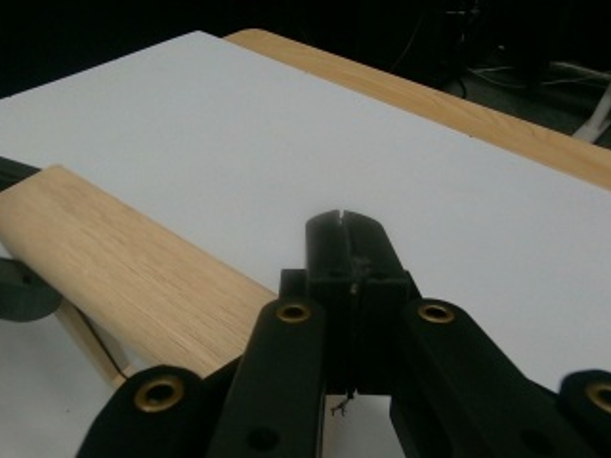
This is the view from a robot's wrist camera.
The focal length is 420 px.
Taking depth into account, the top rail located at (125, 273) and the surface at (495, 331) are 206 millimeters apart.
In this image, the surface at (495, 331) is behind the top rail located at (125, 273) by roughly 131 millimeters.
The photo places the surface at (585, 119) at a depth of 1537 millimeters.
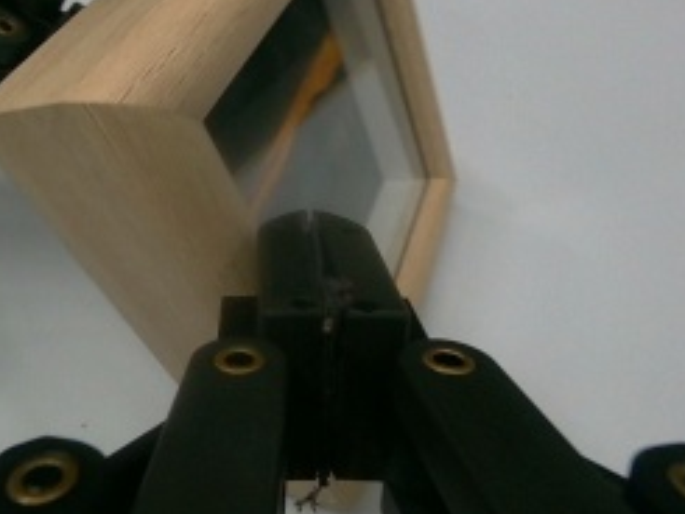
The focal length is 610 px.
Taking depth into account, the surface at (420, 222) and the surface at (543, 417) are 143 millimeters apart.
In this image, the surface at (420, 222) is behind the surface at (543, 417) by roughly 140 millimeters.
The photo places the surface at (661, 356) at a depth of 200 millimeters.
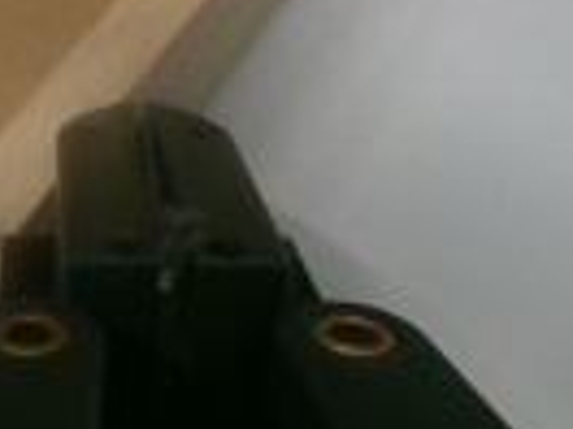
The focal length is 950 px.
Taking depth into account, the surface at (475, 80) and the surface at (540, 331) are 38 millimeters apart.
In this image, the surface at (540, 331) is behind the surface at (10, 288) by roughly 52 millimeters.
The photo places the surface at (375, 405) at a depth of 68 millimeters.
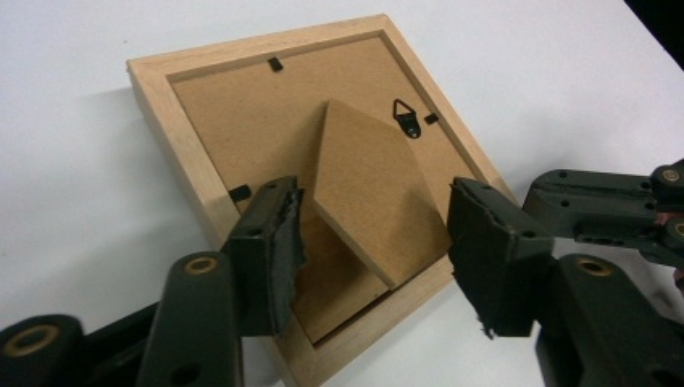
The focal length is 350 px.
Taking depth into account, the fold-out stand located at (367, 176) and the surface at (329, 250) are 29 millimeters apart.
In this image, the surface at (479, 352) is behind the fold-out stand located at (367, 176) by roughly 45 millimeters.
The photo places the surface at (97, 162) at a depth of 129 millimeters.
